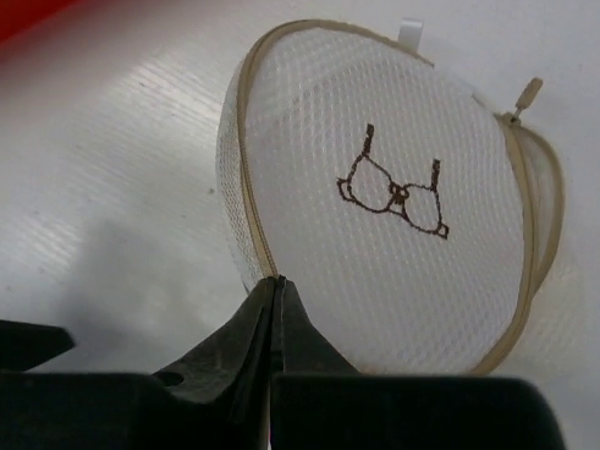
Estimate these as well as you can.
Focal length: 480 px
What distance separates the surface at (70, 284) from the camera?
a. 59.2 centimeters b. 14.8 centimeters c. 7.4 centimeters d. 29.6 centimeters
d.
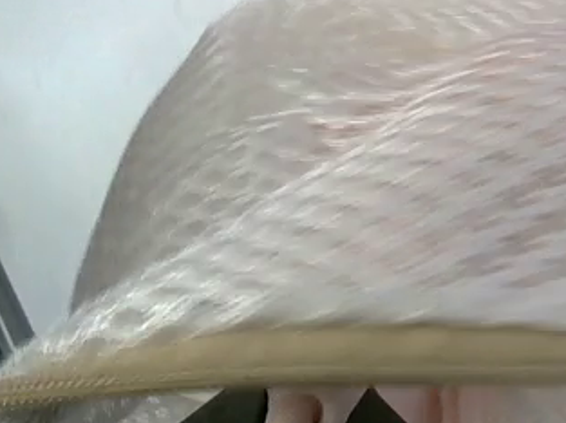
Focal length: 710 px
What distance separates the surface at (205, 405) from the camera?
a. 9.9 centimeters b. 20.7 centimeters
a.
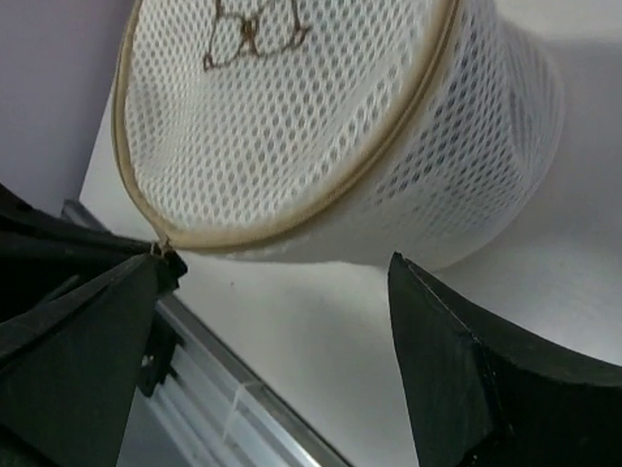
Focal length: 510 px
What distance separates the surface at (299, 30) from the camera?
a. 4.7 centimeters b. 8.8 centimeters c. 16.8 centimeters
c.
